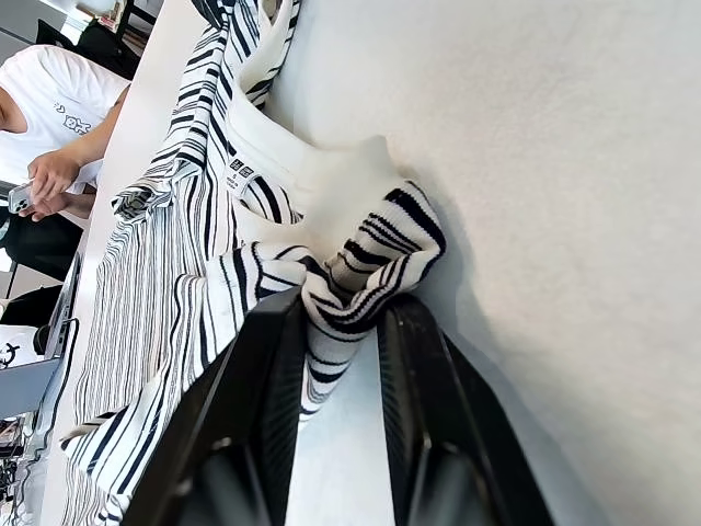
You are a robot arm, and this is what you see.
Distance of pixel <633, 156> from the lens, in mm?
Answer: It's 67 mm away.
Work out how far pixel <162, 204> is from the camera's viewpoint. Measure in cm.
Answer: Pixel <162, 204> sits about 30.0 cm away.
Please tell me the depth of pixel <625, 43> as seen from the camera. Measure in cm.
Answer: It's about 7.1 cm away.
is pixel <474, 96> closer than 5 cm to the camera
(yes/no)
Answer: No.
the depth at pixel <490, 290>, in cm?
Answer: The depth is 8.0 cm.
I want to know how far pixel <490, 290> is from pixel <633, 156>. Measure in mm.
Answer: 39 mm
